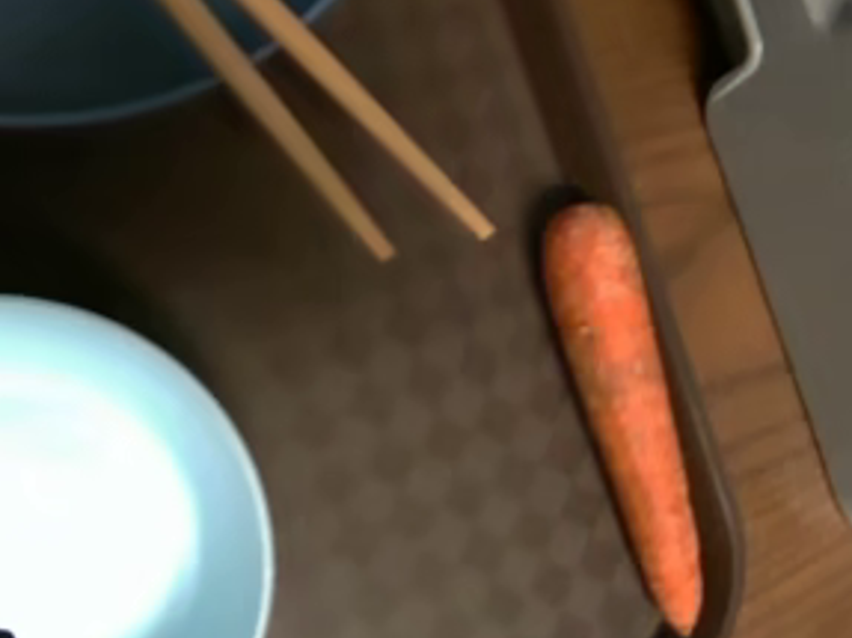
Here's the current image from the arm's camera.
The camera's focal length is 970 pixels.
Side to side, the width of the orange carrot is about 2.2 cm.
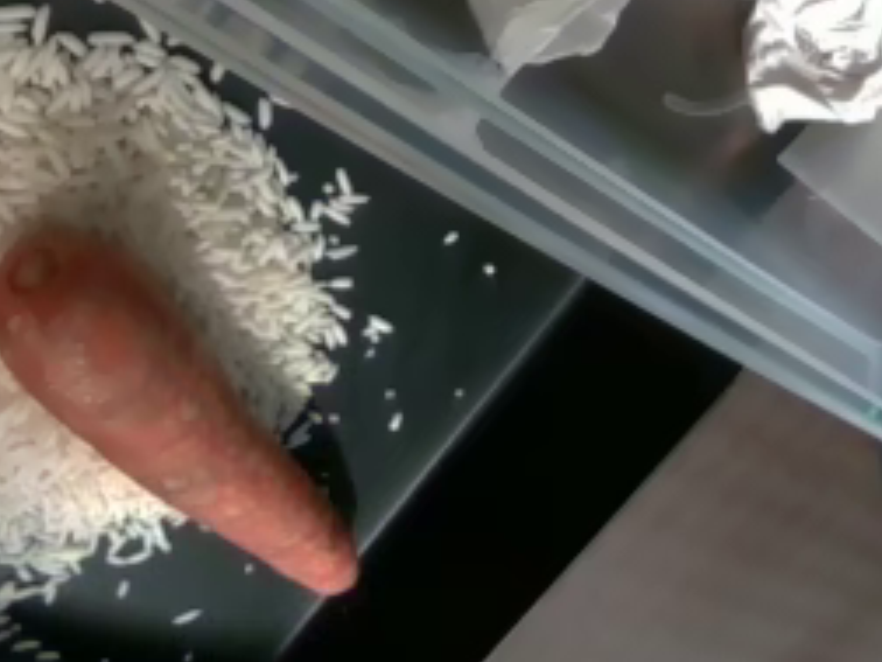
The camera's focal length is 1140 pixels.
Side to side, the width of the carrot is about 2.3 cm.
